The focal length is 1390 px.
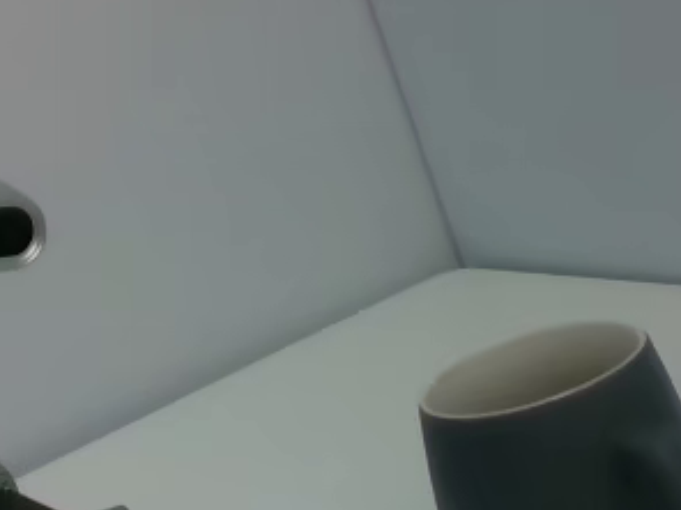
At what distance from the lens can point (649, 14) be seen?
27.75 inches

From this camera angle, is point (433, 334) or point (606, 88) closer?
point (606, 88)

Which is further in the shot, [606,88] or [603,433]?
[606,88]

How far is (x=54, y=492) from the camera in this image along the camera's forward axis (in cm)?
80.2

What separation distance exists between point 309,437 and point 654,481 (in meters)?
0.338

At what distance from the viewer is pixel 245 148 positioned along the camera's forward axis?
913mm

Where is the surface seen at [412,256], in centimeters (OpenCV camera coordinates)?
(5.1, 0.1, 97.5)

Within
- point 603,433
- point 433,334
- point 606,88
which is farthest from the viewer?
point 433,334

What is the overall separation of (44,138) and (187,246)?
0.371 ft

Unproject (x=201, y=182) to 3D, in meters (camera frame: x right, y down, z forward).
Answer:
(-0.090, -0.047, 0.901)

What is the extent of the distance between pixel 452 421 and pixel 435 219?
534 mm

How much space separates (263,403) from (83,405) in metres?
0.126

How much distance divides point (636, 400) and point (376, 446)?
0.910 ft

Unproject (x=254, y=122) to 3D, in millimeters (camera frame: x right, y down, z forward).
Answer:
(-56, -86, 914)

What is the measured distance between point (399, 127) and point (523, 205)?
0.127 m

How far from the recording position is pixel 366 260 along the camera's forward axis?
0.959 meters

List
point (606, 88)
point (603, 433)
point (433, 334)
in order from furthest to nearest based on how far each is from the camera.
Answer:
point (433, 334) → point (606, 88) → point (603, 433)

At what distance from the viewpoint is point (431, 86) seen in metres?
0.906

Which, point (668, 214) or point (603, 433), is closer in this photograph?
point (603, 433)

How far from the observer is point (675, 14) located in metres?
0.691

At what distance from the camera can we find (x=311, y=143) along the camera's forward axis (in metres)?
0.933

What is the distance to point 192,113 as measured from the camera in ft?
2.937

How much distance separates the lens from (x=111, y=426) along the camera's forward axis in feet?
2.906
